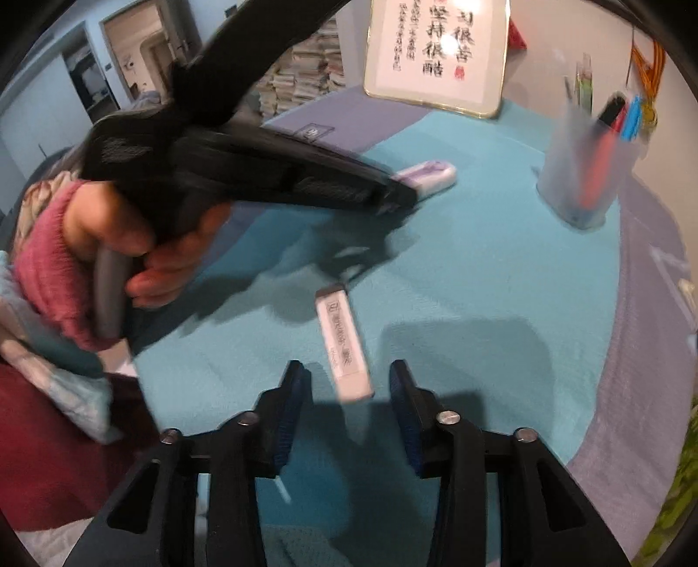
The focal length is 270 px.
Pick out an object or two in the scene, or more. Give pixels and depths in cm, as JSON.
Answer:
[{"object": "white eraser", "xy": [344, 344], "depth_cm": 13.1}]

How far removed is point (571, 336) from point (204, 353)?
8.58 inches

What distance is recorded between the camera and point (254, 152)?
6.4 cm

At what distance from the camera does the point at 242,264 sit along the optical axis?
0.167 metres

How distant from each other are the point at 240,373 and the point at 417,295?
0.104 meters

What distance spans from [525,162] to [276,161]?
0.265 m

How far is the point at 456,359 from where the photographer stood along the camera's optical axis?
0.122 meters

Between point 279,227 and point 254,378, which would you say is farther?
point 279,227

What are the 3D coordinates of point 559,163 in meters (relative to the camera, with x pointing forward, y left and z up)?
(0.140, -0.166, 0.104)

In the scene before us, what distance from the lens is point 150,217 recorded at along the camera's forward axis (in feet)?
0.274

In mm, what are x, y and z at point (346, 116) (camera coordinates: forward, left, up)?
(273, 0, 220)

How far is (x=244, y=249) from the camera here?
17.3 centimetres

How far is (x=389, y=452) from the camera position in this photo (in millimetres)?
105

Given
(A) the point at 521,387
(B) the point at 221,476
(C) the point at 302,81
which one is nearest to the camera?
(B) the point at 221,476

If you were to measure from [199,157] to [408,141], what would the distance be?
22.8 centimetres

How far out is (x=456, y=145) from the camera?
0.222m

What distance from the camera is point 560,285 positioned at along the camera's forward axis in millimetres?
136

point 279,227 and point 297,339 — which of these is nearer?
point 297,339
